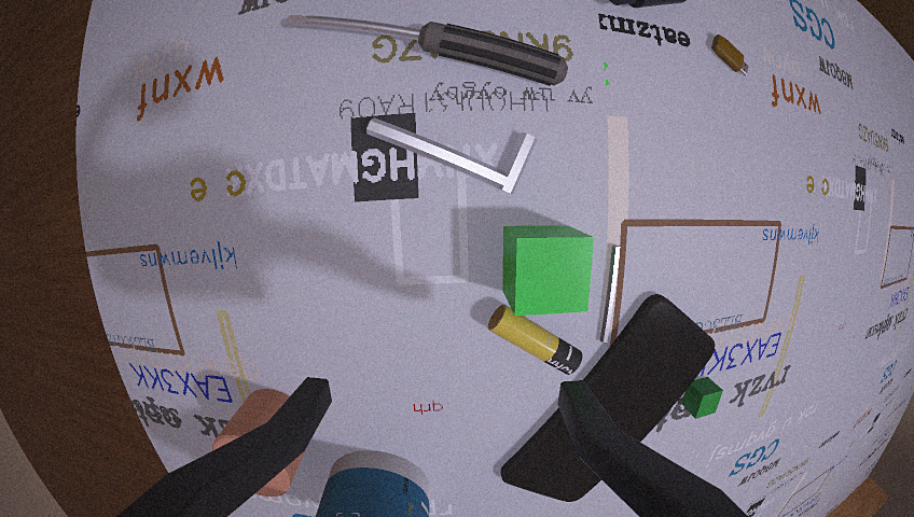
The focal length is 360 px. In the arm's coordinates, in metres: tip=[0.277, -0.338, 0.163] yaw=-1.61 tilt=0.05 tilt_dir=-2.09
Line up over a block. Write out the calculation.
Block: at (546, 269)
Spot straight below the gripper: (442, 319)
Error right in the picture ≈ 0.041 m
Error up in the picture ≈ 0.034 m
Picture right, in the arm's axes = (cos(yaw), sin(yaw)) = (cos(-1.61), sin(-1.61)) = (-0.039, -0.999)
Picture up, in the arm's axes = (-sin(yaw), cos(yaw)) = (0.999, -0.039)
Move = error right × picture right + error up × picture up = 0.041 × (-0.039, -0.999) + 0.034 × (0.999, -0.039) = (0.032, -0.042) m
Goal = tip + move = (0.277, -0.338) + (0.032, -0.042) = (0.309, -0.380) m
Distance to move = √(0.032² + (-0.042)²) = 0.053 m
Already lined up (within 0.02 m)? 0.053 ≥ 0.02, so no
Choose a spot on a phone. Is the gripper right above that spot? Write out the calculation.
Phone: at (625, 391)
Spot straight below the gripper: (442, 319)
Error right in the picture ≈ 0.103 m
Error up in the picture ≈ -0.046 m
Picture right, in the arm's axes = (cos(yaw), sin(yaw)) = (cos(-1.61), sin(-1.61)) = (-0.039, -0.999)
Picture up, in the arm's axes = (-sin(yaw), cos(yaw)) = (0.999, -0.039)
Move = error right × picture right + error up × picture up = 0.103 × (-0.039, -0.999) + (-0.046) × (0.999, -0.039) = (-0.050, -0.101) m
Goal = tip + move = (0.277, -0.338) + (-0.050, -0.101) = (0.227, -0.439) m
Distance to move = √((-0.050)² + (-0.101)²) = 0.113 m
Lined up (within 0.02 m)? 0.113 ≥ 0.02, so no
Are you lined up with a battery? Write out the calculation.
Battery: at (535, 339)
Spot straight below the gripper: (442, 319)
Error right in the picture ≈ 0.043 m
Error up in the picture ≈ -0.005 m
Picture right, in the arm's axes = (cos(yaw), sin(yaw)) = (cos(-1.61), sin(-1.61)) = (-0.039, -0.999)
Picture up, in the arm's axes = (-sin(yaw), cos(yaw)) = (0.999, -0.039)
Move = error right × picture right + error up × picture up = 0.043 × (-0.039, -0.999) + (-0.005) × (0.999, -0.039) = (-0.007, -0.043) m
Goal = tip + move = (0.277, -0.338) + (-0.007, -0.043) = (0.270, -0.381) m
Distance to move = √((-0.007)² + (-0.043)²) = 0.044 m
Lined up (within 0.02 m)? 0.044 ≥ 0.02, so no
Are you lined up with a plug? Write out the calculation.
Plug: at (730, 54)
Spot straight below the gripper: (442, 319)
Error right in the picture ≈ 0.160 m
Error up in the picture ≈ 0.149 m
Picture right, in the arm's axes = (cos(yaw), sin(yaw)) = (cos(-1.61), sin(-1.61)) = (-0.039, -0.999)
Picture up, in the arm's axes = (-sin(yaw), cos(yaw)) = (0.999, -0.039)
Move = error right × picture right + error up × picture up = 0.160 × (-0.039, -0.999) + 0.149 × (0.999, -0.039) = (0.143, -0.166) m
Goal = tip + move = (0.277, -0.338) + (0.143, -0.166) = (0.420, -0.504) m
Distance to move = √(0.143² + (-0.166)²) = 0.219 m
Lined up (within 0.02 m)? 0.219 ≥ 0.02, so no
